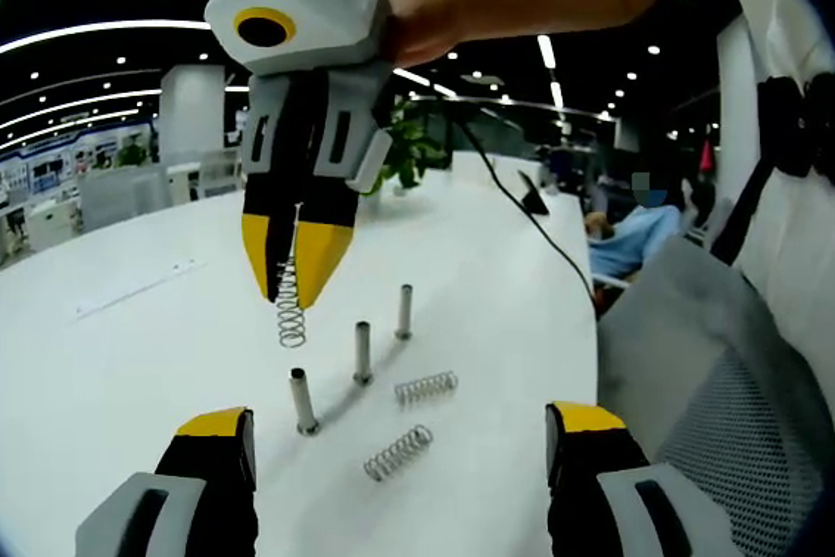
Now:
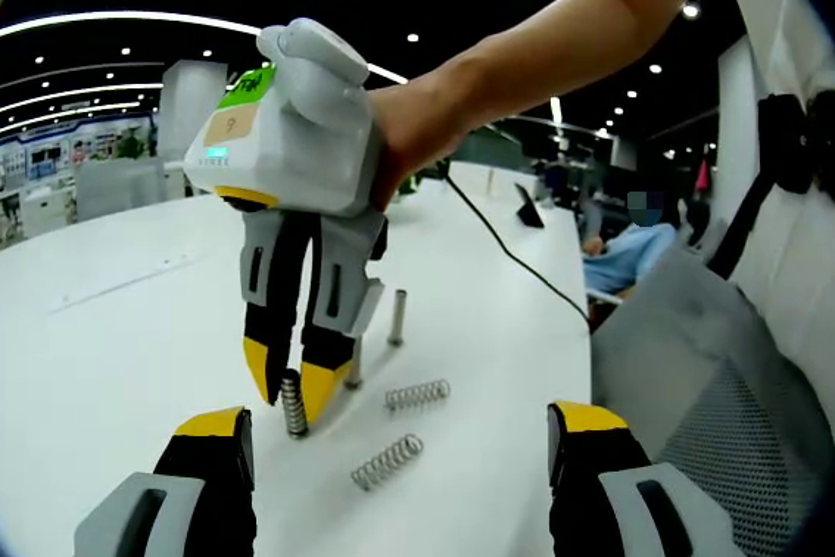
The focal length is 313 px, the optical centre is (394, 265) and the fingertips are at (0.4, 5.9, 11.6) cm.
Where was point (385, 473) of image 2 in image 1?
[396, 464]
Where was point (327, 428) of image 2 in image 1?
[337, 423]
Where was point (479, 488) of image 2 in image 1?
[486, 478]
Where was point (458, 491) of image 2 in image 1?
[466, 481]
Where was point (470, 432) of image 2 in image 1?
[478, 422]
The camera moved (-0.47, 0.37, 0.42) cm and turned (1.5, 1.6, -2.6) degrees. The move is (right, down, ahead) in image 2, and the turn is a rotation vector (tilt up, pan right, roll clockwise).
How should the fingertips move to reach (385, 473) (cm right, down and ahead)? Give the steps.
Same point in image 1: (396, 464)
Lens distortion: too large to triangulate
Estimated depth ≈ 17.4 cm
Right of the camera ≈ -0.6 cm
Down from the camera ≈ 13.8 cm
From the fingertips = (right, down, depth) - fingertips = (-0.6, 13.8, 17.4) - (0.4, 5.9, 11.6) = (-1.0, 7.9, 5.8) cm
Is that point where the fingertips would close? no
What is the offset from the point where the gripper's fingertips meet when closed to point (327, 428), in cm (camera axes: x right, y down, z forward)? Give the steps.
Same point in image 1: (337, 423)
Lens distortion: too large to triangulate
Estimated depth ≈ 20.6 cm
Right of the camera ≈ -4.9 cm
Down from the camera ≈ 12.0 cm
From the fingertips = (right, down, depth) - fingertips = (-4.9, 12.0, 20.6) - (0.4, 5.9, 11.6) = (-5.3, 6.1, 9.0) cm
Is that point where the fingertips would close? no
